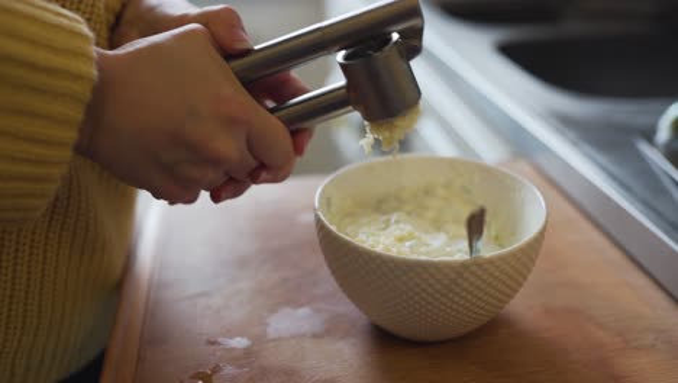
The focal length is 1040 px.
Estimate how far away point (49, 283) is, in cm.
71.3
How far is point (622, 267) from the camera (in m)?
0.784
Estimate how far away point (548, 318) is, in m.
0.727
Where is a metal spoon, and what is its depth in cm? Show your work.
Pixel: (475, 229)
Endpoints: (471, 257), (480, 206)
Span in pixels = sqrt((480 - 471)^2 + (257 - 206)^2) = 52 px
Real span: about 3.3 cm
Distance = focal length * real span / span in pixels = 1040 * 3.3 / 52 = 66.0 cm
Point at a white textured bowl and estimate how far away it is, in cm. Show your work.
Pixel: (429, 277)
Endpoints: (325, 254), (542, 240)
Span in pixels = sqrt((542 - 325)^2 + (254 - 240)^2) = 217 px
Real span: about 14.1 cm
Distance = focal length * real span / span in pixels = 1040 * 14.1 / 217 = 67.6 cm
